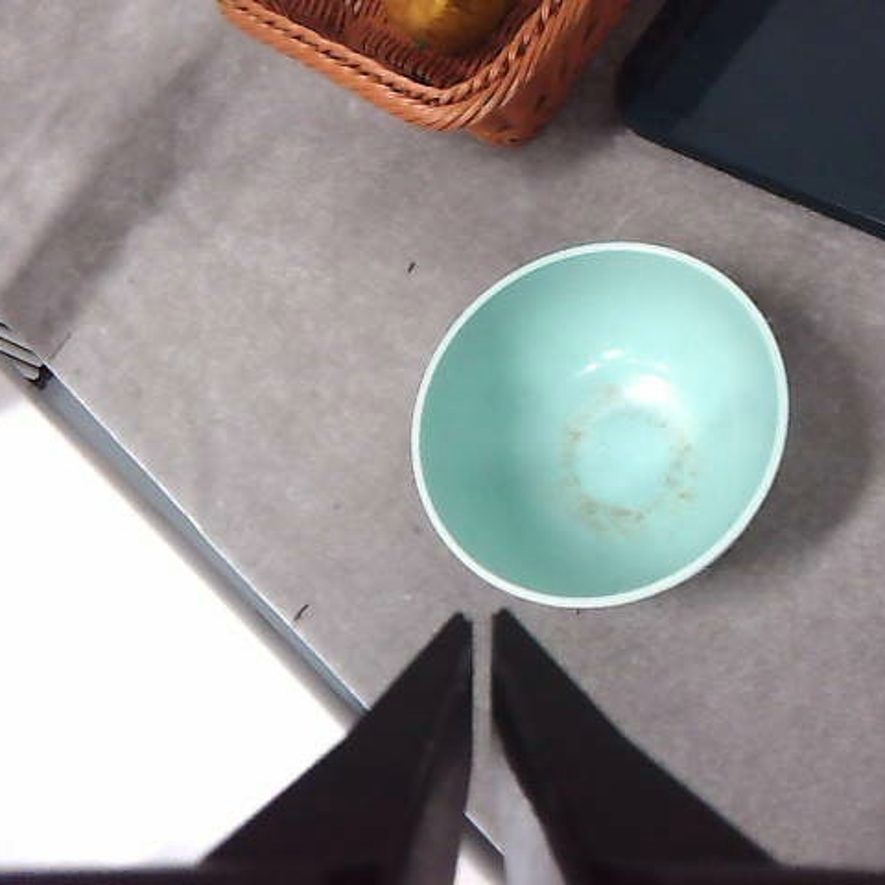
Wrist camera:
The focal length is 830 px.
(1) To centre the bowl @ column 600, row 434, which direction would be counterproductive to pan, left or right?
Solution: left
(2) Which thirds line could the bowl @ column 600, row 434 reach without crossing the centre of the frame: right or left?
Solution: right
